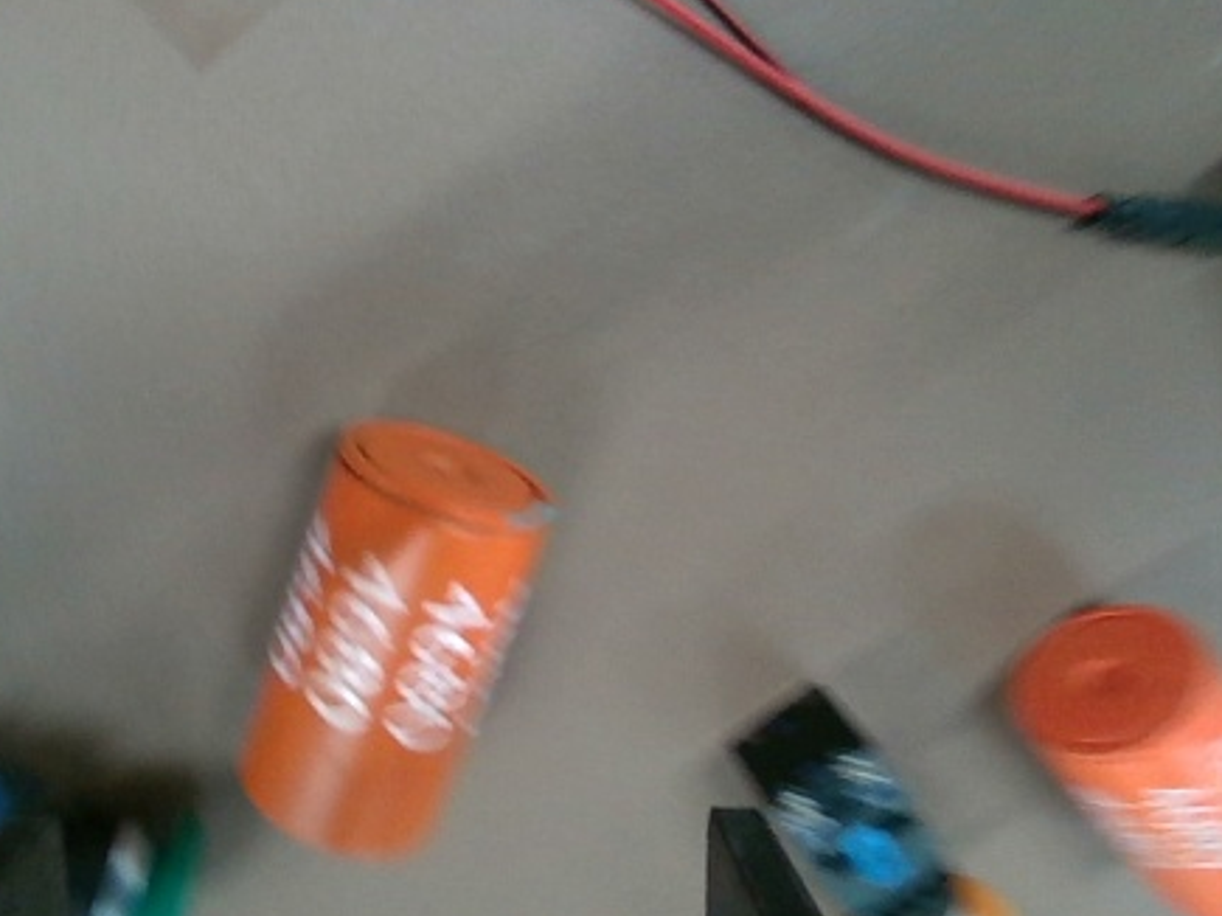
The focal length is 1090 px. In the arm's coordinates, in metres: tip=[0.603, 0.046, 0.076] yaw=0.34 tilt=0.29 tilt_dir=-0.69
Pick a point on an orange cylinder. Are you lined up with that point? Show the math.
Orange cylinder: pixel (397, 639)
Spot straight below the gripper: (368, 664)
Error right in the image ~ 0.006 m
Error up in the image ~ 0.005 m
Image right, in the arm's axes = (cos(yaw), sin(yaw)) = (cos(0.34), sin(0.34)) = (0.943, 0.333)
Image up, in the arm's axes = (-sin(yaw), cos(yaw)) = (-0.333, 0.943)
Move = error right * image right + error up * image up = 0.006 * (0.943, 0.333) + 0.005 * (-0.333, 0.943) = (0.004, 0.007) m
Goal = tip + move = (0.603, 0.046) + (0.004, 0.007) = (0.607, 0.053) m
Length of the move = sqrt(0.004**2 + 0.007**2) = 0.008 m
Lined up (within 0.02 m)? 0.008 < 0.02, so yes
